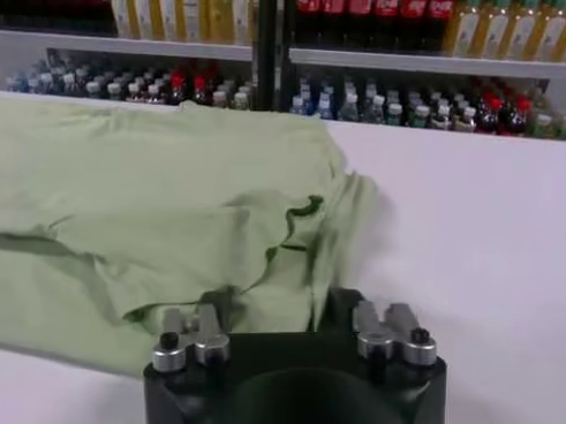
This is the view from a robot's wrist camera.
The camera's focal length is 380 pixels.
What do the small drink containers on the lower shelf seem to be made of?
Plastic
Let me know the depth of pixel 213,47.
By my estimate, pixel 213,47 is 1.096 meters from the camera.
What's the 3D distance the green fabric at 108,196 to pixel 525,54?
As the crow flies, the green fabric at 108,196 to pixel 525,54 is 1.171 meters.
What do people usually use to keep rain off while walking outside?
An umbrella
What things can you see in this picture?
Green cloth, white table, shelves of bottles, gripper
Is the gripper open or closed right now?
It looks open
i need the depth for pixel 525,54
From the viewpoint of this photo, pixel 525,54 is 1.049 meters away.
Give the depth of pixel 392,163 relative to the camera.
By my estimate, pixel 392,163 is 0.395 meters from the camera.
